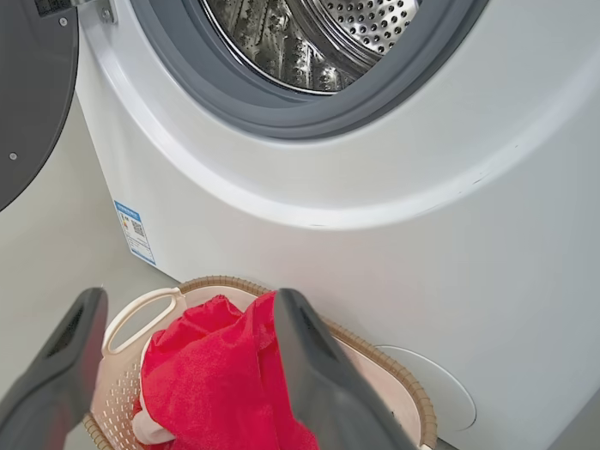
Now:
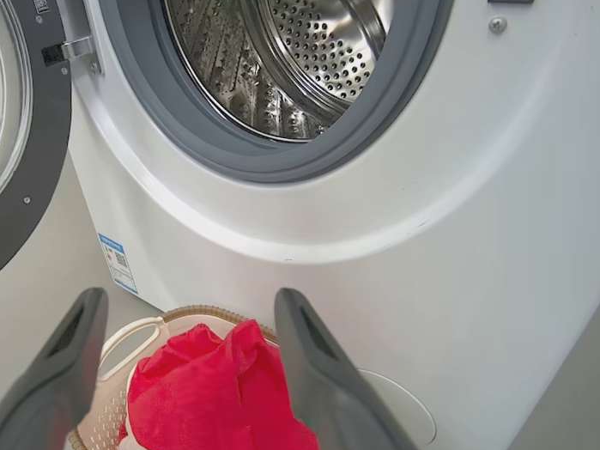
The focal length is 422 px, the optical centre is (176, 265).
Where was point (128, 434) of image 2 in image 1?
[142, 408]
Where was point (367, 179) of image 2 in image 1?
[412, 132]
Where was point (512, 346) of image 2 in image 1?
[575, 324]
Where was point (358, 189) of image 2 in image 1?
[400, 143]
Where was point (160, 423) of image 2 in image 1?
[175, 399]
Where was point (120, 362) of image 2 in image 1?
[134, 335]
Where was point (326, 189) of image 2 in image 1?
[363, 145]
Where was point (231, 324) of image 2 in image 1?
[252, 295]
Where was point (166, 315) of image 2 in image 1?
[183, 286]
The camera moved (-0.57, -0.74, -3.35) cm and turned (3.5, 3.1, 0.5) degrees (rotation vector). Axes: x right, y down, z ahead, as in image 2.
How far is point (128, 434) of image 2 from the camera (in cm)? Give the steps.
Match in image 1: (142, 408)
Lens distortion: small
Corrected for the turn = (142, 408) rotated by (-3.5, -3.1, -0.5) degrees = (119, 439)
Shift in x = 119 - 128 = -9 px, too small to triangulate
Estimated depth ≈ 51.2 cm
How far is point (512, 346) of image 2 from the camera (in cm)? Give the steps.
Match in image 1: (575, 324)
Lens distortion: too large to triangulate
Estimated depth ≈ 32.1 cm
